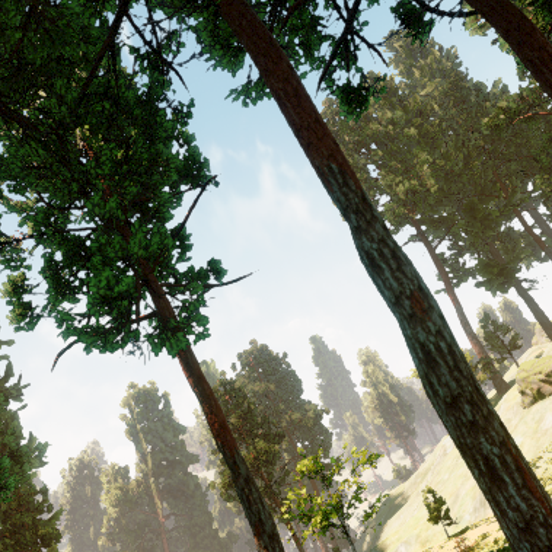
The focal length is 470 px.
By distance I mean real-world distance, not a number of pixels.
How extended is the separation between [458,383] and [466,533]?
90.9 ft

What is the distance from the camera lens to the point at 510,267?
5808 cm

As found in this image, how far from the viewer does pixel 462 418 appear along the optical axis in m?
6.56

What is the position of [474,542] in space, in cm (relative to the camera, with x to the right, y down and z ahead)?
(954, 1289, 2152)

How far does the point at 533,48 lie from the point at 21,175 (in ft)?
37.8

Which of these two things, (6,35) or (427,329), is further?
(6,35)

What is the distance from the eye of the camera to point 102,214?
10.9 metres

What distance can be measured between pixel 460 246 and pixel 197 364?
60856 mm

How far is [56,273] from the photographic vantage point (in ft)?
49.7

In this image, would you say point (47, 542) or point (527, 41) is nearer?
point (527, 41)

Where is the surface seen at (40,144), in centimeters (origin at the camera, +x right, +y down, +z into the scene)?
(-691, -377, 1394)

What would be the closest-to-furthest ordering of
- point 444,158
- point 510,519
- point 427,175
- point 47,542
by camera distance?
point 510,519 → point 47,542 → point 427,175 → point 444,158

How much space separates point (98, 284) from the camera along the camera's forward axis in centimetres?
889

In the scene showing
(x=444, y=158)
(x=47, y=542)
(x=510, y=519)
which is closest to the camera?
(x=510, y=519)

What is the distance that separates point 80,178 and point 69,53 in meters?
3.24

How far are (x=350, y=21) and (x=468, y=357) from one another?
51.3 metres

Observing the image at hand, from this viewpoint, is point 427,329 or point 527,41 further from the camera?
point 527,41

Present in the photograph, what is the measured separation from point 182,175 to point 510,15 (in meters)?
10.9

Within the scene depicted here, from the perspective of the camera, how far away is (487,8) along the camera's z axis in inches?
345

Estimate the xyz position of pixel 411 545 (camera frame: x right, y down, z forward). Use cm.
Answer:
(1142, 2280, 3757)

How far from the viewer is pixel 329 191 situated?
27.4ft

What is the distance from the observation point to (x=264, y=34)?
30.3 feet

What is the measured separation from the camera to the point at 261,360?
73129 millimetres
